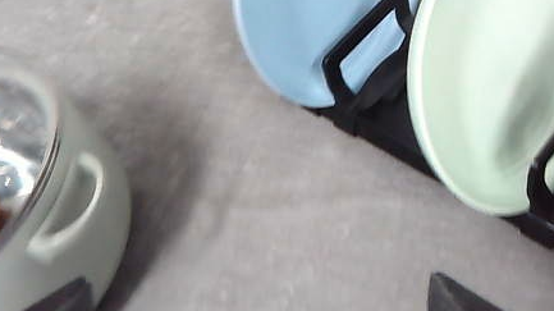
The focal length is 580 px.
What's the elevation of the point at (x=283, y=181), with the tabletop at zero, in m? Approx. 0.000 meters.
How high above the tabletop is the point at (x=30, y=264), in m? Approx. 0.108 meters.
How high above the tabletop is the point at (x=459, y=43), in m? Approx. 0.123 meters.
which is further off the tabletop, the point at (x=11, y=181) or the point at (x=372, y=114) The point at (x=11, y=181).
